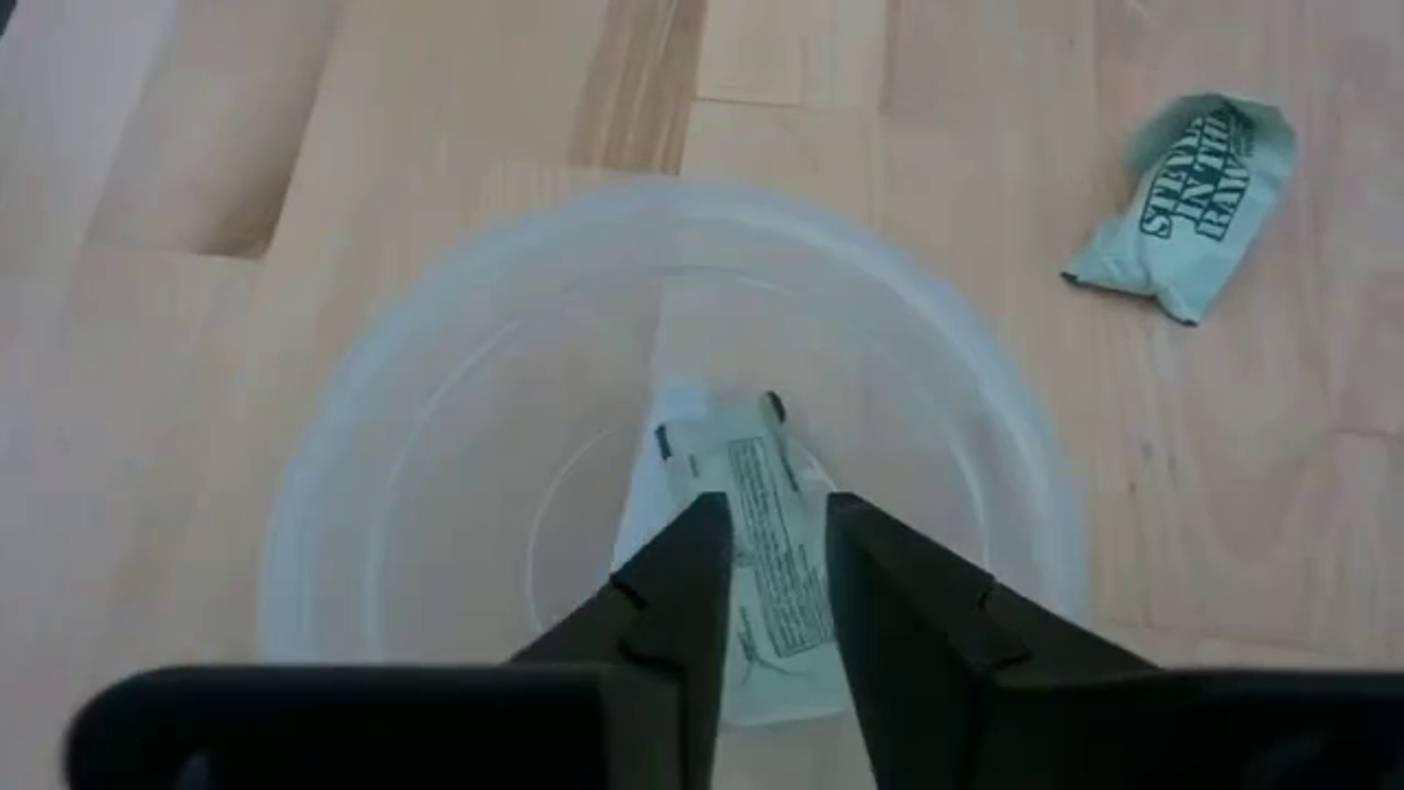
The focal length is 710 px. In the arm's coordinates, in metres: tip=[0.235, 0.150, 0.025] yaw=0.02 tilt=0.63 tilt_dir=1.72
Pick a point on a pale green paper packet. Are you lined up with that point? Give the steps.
Pale green paper packet: pixel (1212, 154)
Where the gripper would land if lowered straight down: (775, 536)
Gap right in the image: about 0.092 m
Gap up in the image: about 0.076 m
Image right, in the arm's axes = (cos(yaw), sin(yaw)) = (cos(0.02), sin(0.02)) = (1.000, 0.020)
Image up, in the arm's axes = (-sin(yaw), cos(yaw)) = (-0.020, 1.000)
Move = gap right * image right + gap up * image up = 0.092 * (1.000, 0.020) + 0.076 * (-0.020, 1.000) = (0.090, 0.078) m
Goal = tip + move = (0.235, 0.150) + (0.090, 0.078) = (0.325, 0.228) m
Length of the move = sqrt(0.090^2 + 0.078^2) = 0.119 m
Lined up (within 0.02 m)? 0.119 >= 0.02, so no
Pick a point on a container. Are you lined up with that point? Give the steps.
Container: pixel (646, 286)
Where the gripper would land if lowered straight down: (775, 536)
Gap right in the image: about -0.027 m
Gap up in the image: about 0.055 m
Image right, in the arm's axes = (cos(yaw), sin(yaw)) = (cos(0.02), sin(0.02)) = (1.000, 0.020)
Image up, in the arm's axes = (-sin(yaw), cos(yaw)) = (-0.020, 1.000)
Move = gap right * image right + gap up * image up = -0.027 * (1.000, 0.020) + 0.055 * (-0.020, 1.000) = (-0.028, 0.054) m
Goal = tip + move = (0.235, 0.150) + (-0.028, 0.054) = (0.207, 0.204) m
Length of the move = sqrt((-0.028)^2 + 0.054^2) = 0.061 m
Lined up (within 0.02 m)? 0.061 >= 0.02, so no
